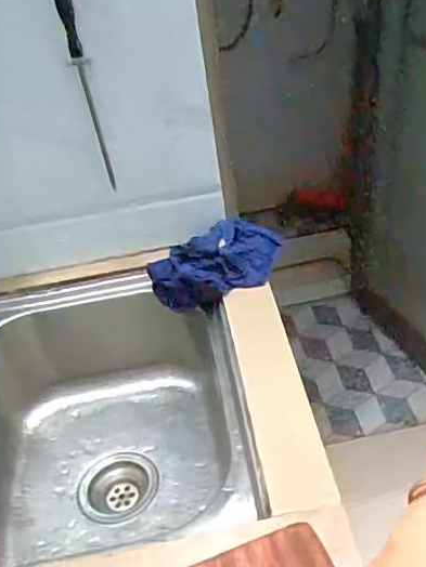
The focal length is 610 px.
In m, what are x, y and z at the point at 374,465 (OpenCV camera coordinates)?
(0.415, 0.469, 1.516)

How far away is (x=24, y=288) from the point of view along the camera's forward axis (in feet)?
2.901

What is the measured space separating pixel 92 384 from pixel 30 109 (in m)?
0.402

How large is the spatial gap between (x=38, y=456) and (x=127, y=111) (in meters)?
0.493

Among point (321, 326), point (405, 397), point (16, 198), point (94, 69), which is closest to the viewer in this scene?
point (94, 69)

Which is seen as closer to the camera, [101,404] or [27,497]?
[27,497]

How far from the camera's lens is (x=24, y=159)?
828 mm

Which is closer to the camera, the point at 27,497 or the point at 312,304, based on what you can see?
the point at 27,497

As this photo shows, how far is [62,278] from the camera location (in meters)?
0.894

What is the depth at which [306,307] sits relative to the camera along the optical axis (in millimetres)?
1945

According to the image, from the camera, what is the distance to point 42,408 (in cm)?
91.6

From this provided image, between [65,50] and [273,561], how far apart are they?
590mm

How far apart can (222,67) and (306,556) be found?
0.573m

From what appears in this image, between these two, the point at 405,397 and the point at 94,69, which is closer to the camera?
the point at 94,69

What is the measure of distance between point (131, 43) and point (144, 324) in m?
0.382

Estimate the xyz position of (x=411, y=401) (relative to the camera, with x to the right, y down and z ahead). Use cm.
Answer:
(53.6, 32.1, 159.8)

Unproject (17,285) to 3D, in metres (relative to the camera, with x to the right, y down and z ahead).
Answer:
(-0.277, 0.003, 0.890)

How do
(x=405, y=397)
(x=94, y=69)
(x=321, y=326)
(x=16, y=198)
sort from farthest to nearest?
1. (x=321, y=326)
2. (x=405, y=397)
3. (x=16, y=198)
4. (x=94, y=69)

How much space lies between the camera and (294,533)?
0.486 m

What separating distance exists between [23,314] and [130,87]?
341mm

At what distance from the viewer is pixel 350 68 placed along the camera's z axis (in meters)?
0.777

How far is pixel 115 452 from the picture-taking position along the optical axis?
87.7 cm

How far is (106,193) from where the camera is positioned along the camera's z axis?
34.65 inches
